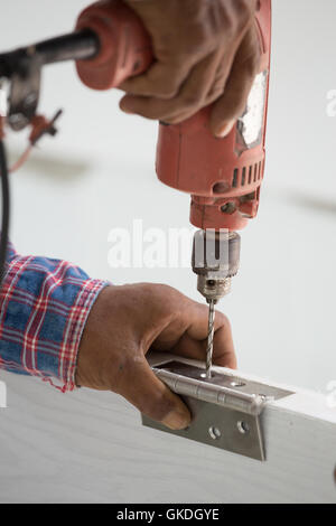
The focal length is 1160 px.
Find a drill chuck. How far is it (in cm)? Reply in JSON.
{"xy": [215, 262], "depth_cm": 79.5}
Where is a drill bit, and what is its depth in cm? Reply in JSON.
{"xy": [210, 338], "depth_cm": 83.9}
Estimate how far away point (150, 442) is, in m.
0.858
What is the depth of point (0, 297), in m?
0.877
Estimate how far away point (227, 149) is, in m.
0.762
